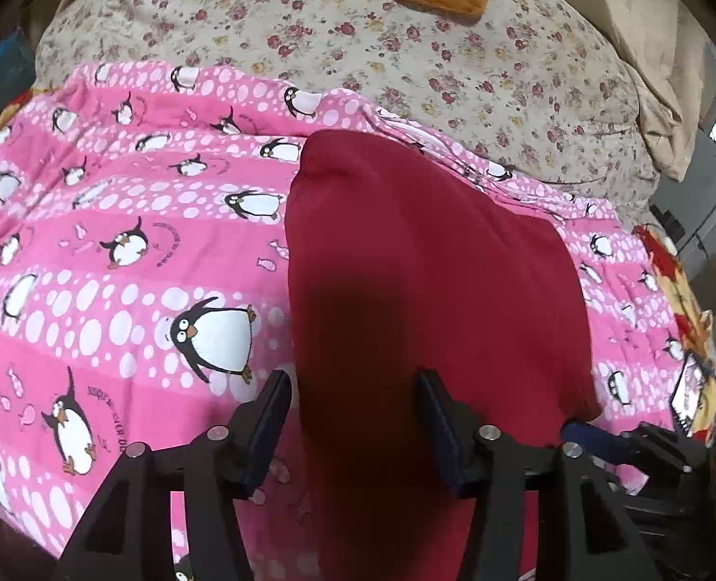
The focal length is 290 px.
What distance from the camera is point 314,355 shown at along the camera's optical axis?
109 mm

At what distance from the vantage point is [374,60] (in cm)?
33.9

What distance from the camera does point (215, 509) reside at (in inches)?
1.77

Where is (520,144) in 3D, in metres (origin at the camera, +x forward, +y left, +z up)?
(0.403, -0.277, 0.252)

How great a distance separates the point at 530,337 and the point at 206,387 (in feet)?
0.56

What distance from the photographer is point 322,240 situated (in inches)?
5.13

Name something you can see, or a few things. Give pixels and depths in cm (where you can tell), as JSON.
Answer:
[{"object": "colourful printed cloth", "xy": [689, 324]}, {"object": "pink penguin blanket", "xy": [116, 266], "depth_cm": 15.5}, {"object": "small dark red garment", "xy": [432, 275], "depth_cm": 13.0}, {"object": "beige floral bedspread", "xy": [450, 66], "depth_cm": 36.4}]

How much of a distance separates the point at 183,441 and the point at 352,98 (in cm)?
39.3

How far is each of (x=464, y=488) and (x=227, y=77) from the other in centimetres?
45.9

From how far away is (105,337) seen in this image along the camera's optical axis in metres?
0.12

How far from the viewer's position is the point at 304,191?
0.498 feet

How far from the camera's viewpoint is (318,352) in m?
0.11

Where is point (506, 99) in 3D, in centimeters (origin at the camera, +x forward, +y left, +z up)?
(38.9, -25.9, 33.7)

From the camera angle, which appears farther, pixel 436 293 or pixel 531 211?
pixel 531 211

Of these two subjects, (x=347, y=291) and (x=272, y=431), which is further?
(x=347, y=291)

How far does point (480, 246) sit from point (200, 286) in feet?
0.54

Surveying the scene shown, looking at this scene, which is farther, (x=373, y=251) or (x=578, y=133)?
(x=578, y=133)

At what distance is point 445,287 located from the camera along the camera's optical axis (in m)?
0.13
